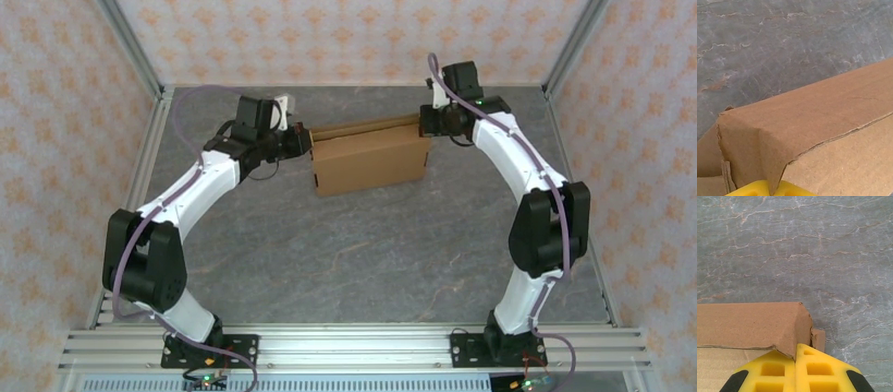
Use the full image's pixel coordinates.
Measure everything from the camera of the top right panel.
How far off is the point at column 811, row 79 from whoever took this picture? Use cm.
The point at column 811, row 79 is at a depth of 37.2 centimetres.

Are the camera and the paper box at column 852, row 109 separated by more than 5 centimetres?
Yes.

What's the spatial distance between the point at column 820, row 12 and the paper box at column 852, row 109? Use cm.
A string stretched from the point at column 820, row 12 to the paper box at column 852, row 109 would measure 33.6 centimetres.

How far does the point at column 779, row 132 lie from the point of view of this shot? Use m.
In camera coordinates, the point at column 779, row 132 has a depth of 0.091 metres.

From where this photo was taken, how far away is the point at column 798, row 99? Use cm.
From where the picture was taken, the point at column 798, row 99 is about 12.1 centimetres away.

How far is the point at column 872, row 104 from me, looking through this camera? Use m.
The point at column 872, row 104 has a depth from the camera of 0.120 metres.

